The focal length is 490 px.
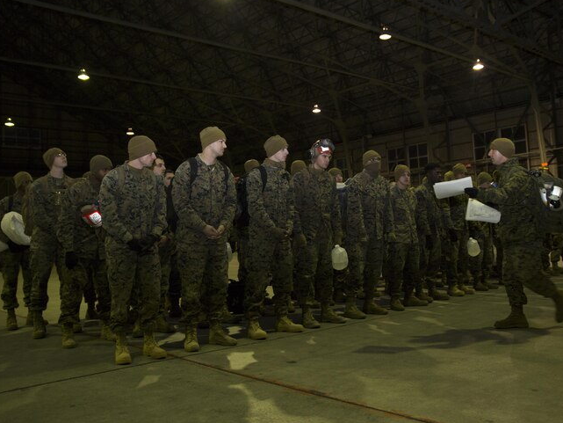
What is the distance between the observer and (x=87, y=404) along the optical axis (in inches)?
129

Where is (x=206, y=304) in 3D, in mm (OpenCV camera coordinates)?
(-771, 966, 5164)

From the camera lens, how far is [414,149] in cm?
2691

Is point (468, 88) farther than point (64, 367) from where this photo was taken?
Yes

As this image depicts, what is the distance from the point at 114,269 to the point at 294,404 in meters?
2.23

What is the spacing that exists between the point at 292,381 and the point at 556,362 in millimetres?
2077

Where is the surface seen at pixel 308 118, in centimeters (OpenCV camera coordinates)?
(166, -562, 2986)

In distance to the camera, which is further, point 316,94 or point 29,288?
point 316,94

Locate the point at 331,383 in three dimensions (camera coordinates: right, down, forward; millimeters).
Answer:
(356, 1220, 3479)

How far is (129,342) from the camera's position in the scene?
5.32 metres

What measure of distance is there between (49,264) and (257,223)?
2520mm

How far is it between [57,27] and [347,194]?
23073 mm

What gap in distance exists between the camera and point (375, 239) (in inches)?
249

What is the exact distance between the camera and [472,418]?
272 cm

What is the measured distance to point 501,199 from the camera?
4898mm

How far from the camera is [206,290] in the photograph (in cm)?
502

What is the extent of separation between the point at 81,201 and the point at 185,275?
5.30 feet

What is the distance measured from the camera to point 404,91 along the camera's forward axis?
962 inches

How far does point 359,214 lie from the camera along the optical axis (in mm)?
6143

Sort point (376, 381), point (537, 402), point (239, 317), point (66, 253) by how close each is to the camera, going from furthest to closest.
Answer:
point (239, 317)
point (66, 253)
point (376, 381)
point (537, 402)

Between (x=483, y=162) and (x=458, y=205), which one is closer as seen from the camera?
(x=458, y=205)

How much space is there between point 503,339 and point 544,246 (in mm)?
5949

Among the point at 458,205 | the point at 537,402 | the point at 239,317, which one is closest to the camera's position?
the point at 537,402
